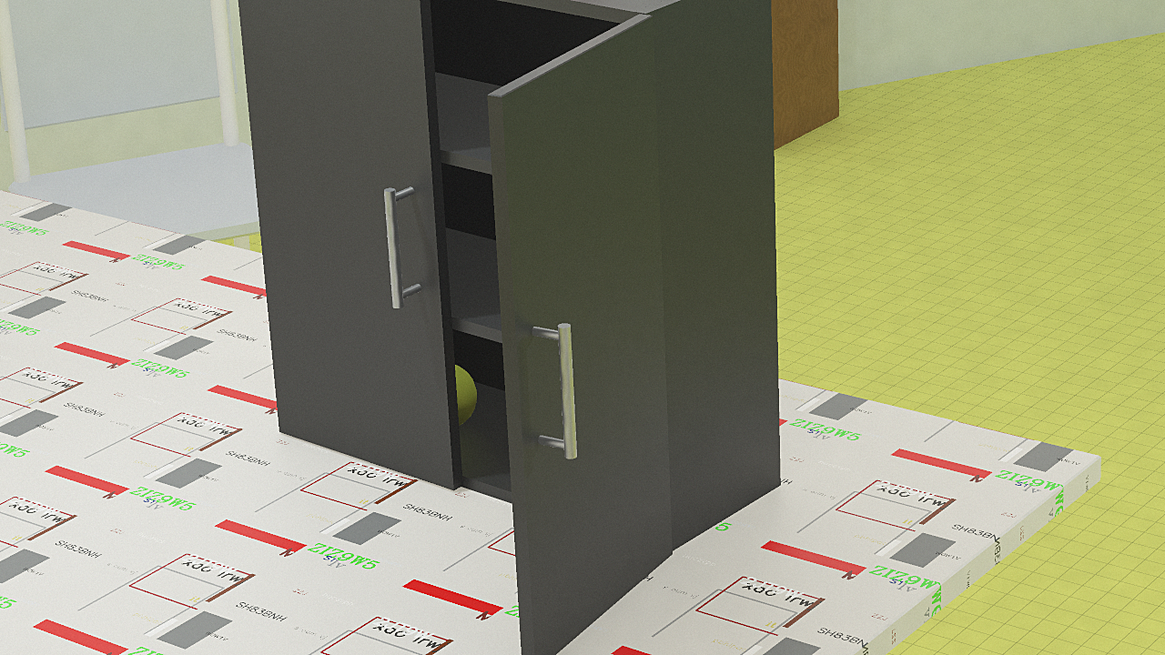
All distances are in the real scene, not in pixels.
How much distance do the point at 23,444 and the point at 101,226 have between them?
2.217ft

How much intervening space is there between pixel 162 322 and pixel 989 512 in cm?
107.0

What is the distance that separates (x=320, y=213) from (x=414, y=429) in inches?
9.40

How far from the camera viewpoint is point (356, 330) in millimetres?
2808

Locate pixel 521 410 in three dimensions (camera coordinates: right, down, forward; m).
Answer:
(-0.052, 0.071, 2.345)

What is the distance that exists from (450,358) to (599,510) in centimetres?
31.7

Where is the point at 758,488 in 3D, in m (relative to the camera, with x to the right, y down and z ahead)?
(0.175, 0.160, 2.744)

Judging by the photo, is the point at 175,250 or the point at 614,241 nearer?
the point at 614,241

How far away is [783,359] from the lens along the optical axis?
16.727 ft

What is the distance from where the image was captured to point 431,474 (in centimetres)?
280.5

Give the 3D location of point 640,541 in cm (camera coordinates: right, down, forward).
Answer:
(5.4, 20.0, 257.6)

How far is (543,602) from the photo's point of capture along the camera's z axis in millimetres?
2433

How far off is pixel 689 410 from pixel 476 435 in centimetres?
34.2

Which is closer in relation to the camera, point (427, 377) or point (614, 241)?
point (614, 241)

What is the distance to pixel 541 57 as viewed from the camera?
9.173ft

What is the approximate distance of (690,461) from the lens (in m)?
2.642

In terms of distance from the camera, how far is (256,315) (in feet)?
10.707

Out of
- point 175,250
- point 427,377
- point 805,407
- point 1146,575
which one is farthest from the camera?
point 1146,575

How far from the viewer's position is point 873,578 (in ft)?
8.471

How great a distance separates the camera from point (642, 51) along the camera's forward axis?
2.429 metres

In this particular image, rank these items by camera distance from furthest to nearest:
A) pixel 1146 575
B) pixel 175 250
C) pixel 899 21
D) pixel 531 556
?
pixel 899 21, pixel 1146 575, pixel 175 250, pixel 531 556

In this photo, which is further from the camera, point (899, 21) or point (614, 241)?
point (899, 21)

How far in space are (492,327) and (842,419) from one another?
0.431m
